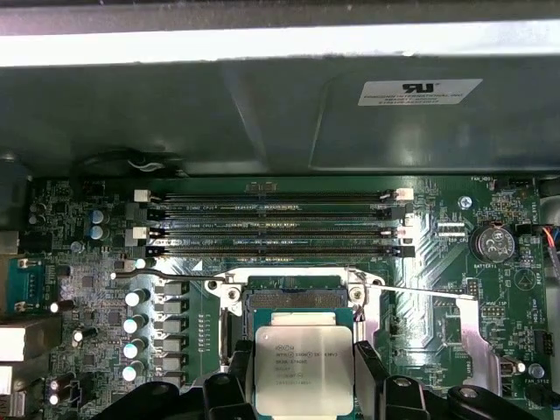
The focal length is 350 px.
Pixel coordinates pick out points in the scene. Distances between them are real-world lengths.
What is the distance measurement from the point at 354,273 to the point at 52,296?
0.585 feet

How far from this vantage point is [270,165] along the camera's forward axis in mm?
190

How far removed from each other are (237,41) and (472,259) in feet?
0.63

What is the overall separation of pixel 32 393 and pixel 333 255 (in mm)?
184

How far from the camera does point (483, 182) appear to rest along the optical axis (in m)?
0.20

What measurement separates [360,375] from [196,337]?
0.10m

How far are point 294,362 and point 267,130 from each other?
99 millimetres

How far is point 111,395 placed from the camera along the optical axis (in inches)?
7.79

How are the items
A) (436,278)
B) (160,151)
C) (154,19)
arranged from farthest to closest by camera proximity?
(436,278) > (160,151) > (154,19)

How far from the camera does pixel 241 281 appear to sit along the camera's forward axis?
0.653 feet

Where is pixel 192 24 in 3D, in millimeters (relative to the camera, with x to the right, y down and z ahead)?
(-14, -31, 56)

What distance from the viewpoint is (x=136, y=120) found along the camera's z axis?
0.410ft

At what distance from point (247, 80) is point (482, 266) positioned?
176mm

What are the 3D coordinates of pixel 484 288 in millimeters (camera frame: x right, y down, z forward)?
(117, 42, 196)

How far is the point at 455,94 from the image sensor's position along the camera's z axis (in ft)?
0.32

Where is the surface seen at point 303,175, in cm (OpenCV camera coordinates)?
(1.4, -2.3, 20.5)

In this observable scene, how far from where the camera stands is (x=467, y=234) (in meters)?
0.20

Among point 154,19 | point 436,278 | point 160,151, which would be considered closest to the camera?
point 154,19

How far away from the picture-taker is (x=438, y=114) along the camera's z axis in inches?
4.46

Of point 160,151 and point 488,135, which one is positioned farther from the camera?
point 160,151

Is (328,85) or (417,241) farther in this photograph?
(417,241)

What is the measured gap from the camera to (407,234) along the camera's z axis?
0.601ft
